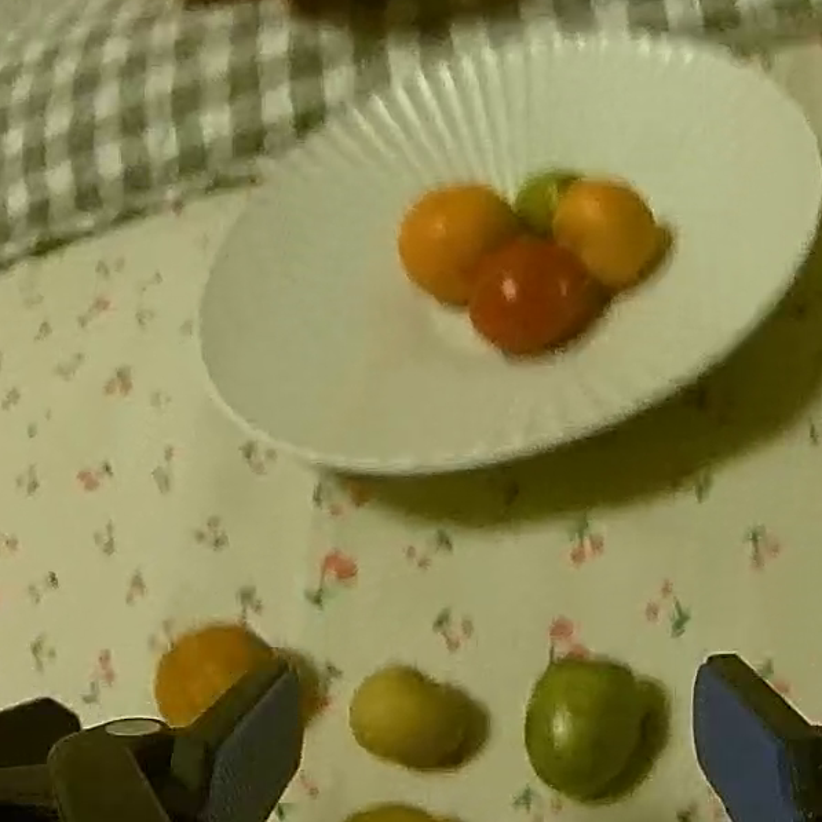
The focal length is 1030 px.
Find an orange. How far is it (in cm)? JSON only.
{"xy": [456, 223], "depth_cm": 33.4}
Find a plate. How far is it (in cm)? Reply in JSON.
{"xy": [327, 354], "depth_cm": 33.9}
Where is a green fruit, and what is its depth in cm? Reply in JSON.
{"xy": [585, 708], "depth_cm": 22.9}
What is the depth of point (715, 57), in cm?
34.8
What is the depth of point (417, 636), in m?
0.282
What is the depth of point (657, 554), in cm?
27.3
